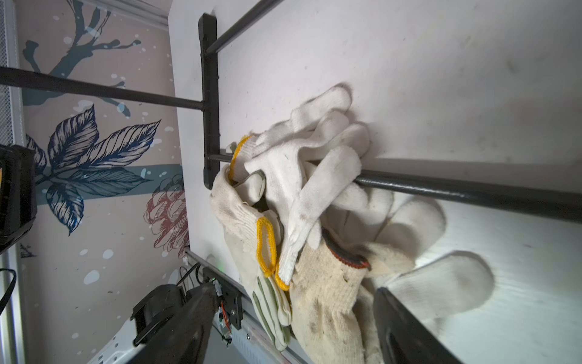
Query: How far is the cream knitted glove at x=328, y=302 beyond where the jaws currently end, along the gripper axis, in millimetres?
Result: 47 mm
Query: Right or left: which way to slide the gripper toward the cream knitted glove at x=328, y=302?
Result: right
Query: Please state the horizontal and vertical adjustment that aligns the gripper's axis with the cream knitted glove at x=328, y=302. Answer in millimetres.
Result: right by 29 mm / down by 73 mm
